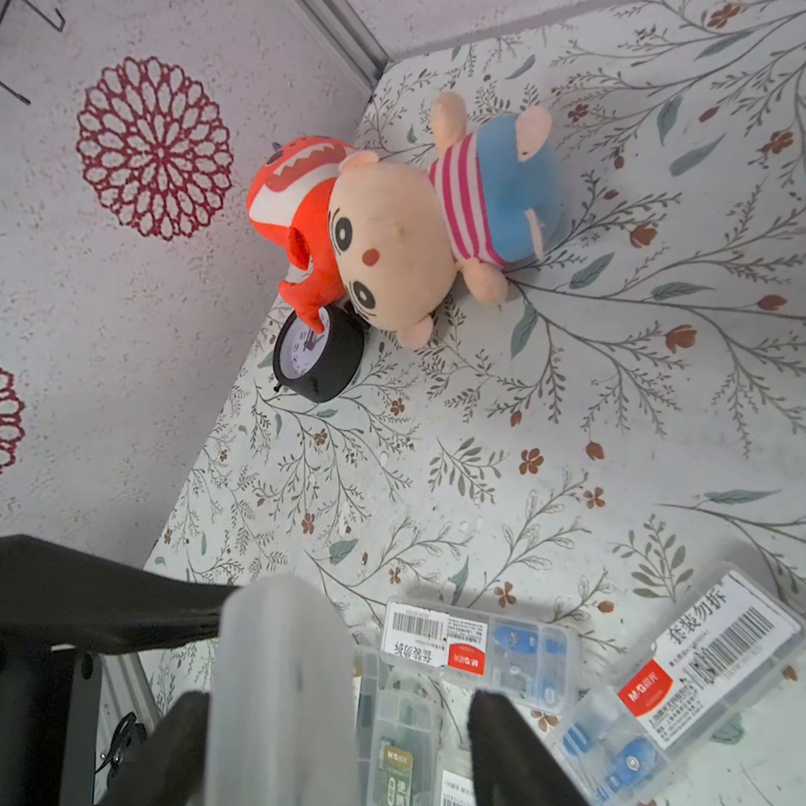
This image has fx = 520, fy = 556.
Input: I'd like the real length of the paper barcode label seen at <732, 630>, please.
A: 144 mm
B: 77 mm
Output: B
